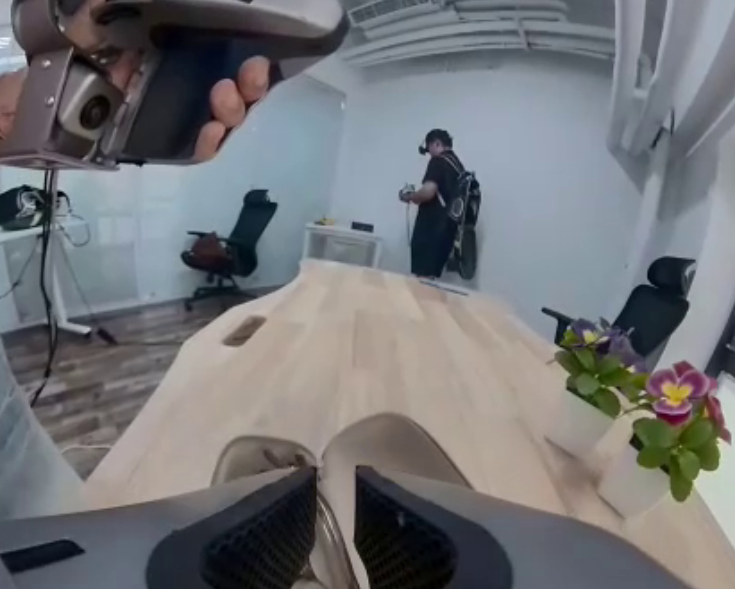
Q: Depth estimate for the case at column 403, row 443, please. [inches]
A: 6.9
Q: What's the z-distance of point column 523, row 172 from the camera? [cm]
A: 214.9
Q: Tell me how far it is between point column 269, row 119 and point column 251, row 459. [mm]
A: 3059
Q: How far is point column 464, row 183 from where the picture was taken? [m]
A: 2.096
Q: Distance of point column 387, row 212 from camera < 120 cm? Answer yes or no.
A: No
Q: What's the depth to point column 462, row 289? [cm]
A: 100.8
